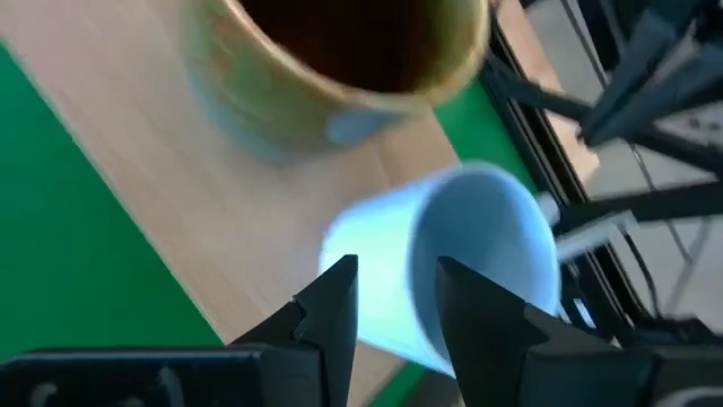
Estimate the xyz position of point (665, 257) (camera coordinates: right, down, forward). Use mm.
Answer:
(2011, 331, 2415)

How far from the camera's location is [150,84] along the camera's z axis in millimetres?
180

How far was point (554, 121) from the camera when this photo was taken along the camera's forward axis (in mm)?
584

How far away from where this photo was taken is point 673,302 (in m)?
2.379

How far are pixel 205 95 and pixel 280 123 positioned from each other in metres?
0.092

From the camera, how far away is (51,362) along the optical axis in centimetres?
3.4

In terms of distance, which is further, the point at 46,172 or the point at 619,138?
the point at 46,172

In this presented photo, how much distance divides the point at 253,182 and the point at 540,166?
1.524 ft

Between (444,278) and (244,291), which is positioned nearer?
(444,278)

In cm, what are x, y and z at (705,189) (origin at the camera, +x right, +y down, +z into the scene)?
(34.9, -1.9, 37.1)

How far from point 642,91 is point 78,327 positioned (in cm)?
38.2

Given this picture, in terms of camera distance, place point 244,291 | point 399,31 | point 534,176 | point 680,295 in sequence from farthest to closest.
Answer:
point 680,295 > point 534,176 > point 244,291 > point 399,31

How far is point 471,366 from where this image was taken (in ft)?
0.259

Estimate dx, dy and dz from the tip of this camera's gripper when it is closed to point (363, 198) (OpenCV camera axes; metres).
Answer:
(-0.011, -0.025, 0.121)

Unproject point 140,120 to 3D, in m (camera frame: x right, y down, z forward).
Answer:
(-0.109, -0.042, 0.176)

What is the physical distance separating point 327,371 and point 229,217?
0.148m

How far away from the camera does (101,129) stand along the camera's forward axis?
0.551 feet

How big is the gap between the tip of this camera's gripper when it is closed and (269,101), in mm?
65

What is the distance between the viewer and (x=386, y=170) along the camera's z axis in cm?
24.2

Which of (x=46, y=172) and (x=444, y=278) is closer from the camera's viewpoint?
(x=444, y=278)

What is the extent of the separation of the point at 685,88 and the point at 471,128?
348mm

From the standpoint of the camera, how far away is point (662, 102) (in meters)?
0.160

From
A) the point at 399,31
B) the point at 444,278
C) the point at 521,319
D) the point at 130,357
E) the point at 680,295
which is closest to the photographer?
the point at 130,357

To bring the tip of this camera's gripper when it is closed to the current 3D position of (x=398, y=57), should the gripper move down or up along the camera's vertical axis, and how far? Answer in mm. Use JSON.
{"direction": "up", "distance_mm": 89}

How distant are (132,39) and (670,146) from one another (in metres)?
0.482

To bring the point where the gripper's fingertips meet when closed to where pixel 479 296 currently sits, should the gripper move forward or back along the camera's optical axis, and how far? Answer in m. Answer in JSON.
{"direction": "back", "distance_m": 0.033}

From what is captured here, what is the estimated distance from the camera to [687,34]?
0.567 feet
